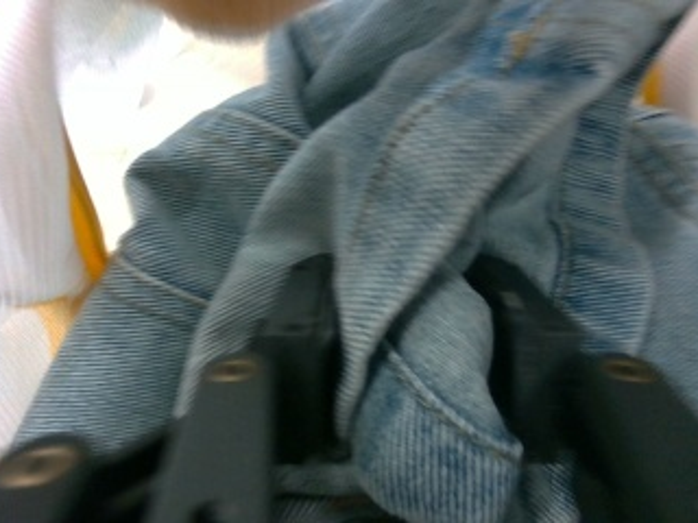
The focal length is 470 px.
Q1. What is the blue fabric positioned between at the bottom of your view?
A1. The blue fabric is between the black gripper fingers.

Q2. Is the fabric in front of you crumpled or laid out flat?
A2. The fabric is crumpled.

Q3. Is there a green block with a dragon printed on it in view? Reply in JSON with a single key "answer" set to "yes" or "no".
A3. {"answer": "no"}

Q4. depth of the point at (127, 297)
A4. approx. 9.6 cm

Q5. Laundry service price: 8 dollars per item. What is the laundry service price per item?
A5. The laundry service price is 8 dollars per item.

Q6. Give me the depth of the point at (616, 308).
A6. approx. 9.3 cm

Q7. Quick one: depth of the denim garment near (509, 219)?
A7. approx. 9.1 cm

